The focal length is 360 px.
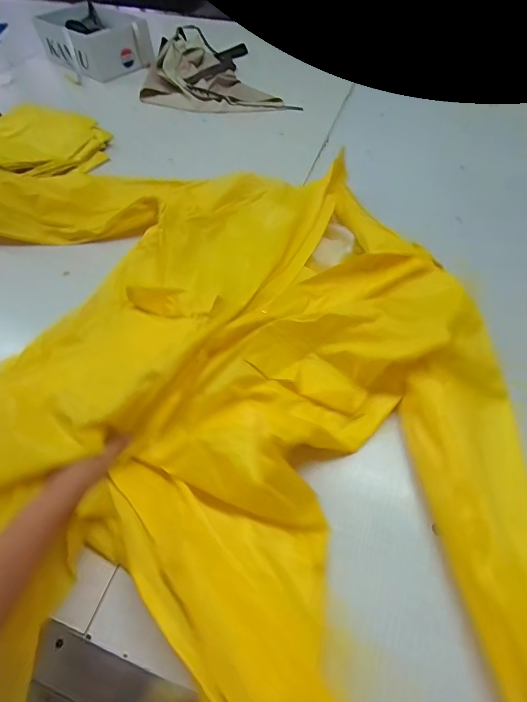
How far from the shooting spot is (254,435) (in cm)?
43.0

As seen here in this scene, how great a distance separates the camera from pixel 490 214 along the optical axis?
88.7 centimetres

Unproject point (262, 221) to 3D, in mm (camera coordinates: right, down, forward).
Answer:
(-2, -272, 751)

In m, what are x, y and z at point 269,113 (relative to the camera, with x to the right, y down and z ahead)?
(0.019, -0.733, 1.103)

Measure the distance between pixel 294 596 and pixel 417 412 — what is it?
272 millimetres

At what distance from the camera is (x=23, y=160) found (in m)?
0.887

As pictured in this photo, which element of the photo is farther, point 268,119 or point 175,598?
point 268,119

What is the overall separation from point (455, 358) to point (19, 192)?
34.77 inches

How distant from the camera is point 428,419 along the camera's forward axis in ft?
1.554

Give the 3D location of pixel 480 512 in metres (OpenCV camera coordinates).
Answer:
(0.244, 0.182, 0.403)

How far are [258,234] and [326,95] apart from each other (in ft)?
2.355

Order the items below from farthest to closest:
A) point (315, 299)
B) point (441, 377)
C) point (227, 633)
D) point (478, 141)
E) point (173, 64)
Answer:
point (173, 64) > point (478, 141) > point (315, 299) > point (441, 377) > point (227, 633)

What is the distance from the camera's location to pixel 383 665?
15.13 inches

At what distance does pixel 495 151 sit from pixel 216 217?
85.8cm

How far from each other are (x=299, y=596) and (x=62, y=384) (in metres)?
0.396

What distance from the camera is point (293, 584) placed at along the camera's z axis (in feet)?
1.313

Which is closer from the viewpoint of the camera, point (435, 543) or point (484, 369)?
point (435, 543)

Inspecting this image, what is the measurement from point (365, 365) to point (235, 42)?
1526 millimetres

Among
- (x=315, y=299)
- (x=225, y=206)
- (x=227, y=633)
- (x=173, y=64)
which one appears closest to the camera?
(x=227, y=633)

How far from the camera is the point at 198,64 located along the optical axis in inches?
48.25

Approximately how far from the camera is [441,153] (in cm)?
102.2

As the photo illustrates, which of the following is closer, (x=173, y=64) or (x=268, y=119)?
(x=268, y=119)

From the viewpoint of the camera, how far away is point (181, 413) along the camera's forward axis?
499 mm
